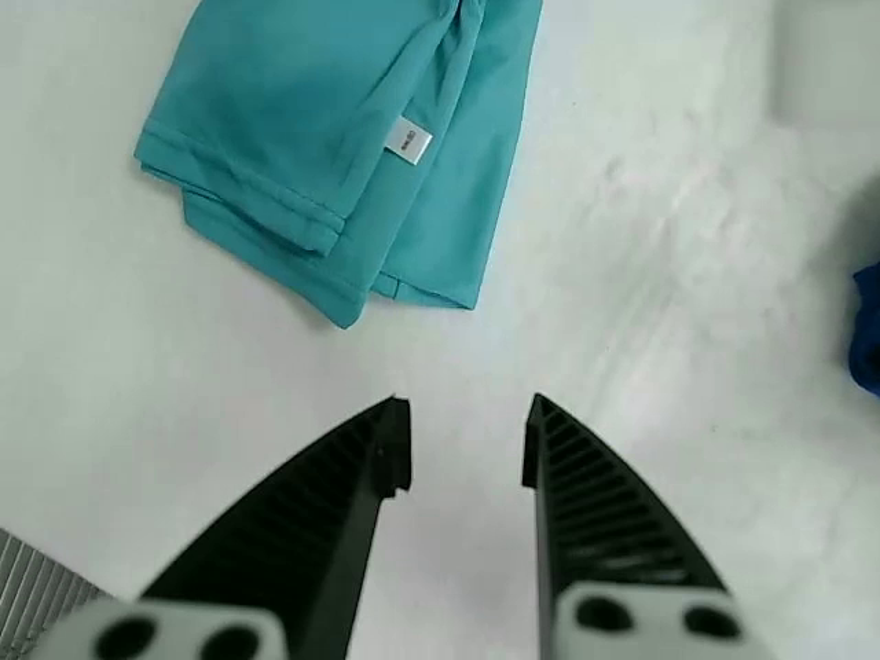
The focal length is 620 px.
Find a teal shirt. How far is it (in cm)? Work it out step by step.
Location: (345, 138)
Endpoints: (140, 164), (512, 164)
Size in the image = 512 - 140 = 372 px
Physical size ≈ 16.1 cm
Distance from the camera = focal length * physical size / size in the image = 620 * 16.1 / 372 = 26.8 cm
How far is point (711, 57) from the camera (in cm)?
24.4
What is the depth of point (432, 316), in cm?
26.6
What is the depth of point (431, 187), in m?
0.249
